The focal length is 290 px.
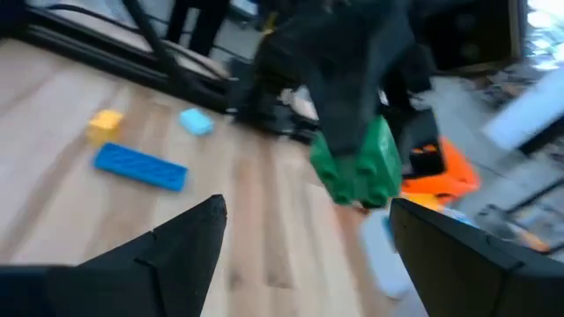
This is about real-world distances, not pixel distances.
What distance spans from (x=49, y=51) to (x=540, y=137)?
5.293m

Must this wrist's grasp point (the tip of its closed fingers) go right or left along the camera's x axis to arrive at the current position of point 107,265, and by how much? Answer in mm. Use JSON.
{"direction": "left", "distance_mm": 46}

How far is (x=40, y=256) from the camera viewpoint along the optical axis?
235 mm

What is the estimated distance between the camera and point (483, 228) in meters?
2.836

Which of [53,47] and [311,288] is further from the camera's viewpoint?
[53,47]

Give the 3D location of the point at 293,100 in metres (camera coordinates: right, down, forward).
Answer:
(0.021, -0.117, 0.571)

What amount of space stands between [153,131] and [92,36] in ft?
0.634

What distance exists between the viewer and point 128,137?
36.3cm

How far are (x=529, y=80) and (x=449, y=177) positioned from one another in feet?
16.079

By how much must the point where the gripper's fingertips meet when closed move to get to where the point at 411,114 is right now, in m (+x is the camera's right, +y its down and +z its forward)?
(0.064, -0.045, 0.057)

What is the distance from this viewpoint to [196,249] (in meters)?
0.079

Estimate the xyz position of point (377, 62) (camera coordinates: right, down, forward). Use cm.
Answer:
(4.2, -4.3, 12.7)

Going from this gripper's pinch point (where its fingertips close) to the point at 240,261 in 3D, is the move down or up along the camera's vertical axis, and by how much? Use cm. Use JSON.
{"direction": "down", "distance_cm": 9.6}

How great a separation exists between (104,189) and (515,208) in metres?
3.993

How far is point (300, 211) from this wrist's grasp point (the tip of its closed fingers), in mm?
322

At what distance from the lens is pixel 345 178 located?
12.4 cm

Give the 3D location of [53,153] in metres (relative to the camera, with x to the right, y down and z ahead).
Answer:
(-0.241, -0.006, 0.300)

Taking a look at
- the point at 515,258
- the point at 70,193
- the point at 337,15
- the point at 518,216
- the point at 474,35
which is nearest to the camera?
the point at 515,258

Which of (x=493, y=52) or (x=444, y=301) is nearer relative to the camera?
(x=444, y=301)

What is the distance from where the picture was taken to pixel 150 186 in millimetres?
330

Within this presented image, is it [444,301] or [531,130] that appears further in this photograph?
[531,130]

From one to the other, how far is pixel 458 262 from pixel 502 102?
527.8 centimetres

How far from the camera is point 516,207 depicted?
313.1 centimetres

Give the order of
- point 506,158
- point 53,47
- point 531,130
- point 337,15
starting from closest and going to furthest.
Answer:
point 337,15 → point 53,47 → point 531,130 → point 506,158

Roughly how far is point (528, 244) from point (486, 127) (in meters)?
2.163

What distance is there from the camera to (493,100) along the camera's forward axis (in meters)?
4.274

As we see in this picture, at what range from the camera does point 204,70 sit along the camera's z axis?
22.09 inches
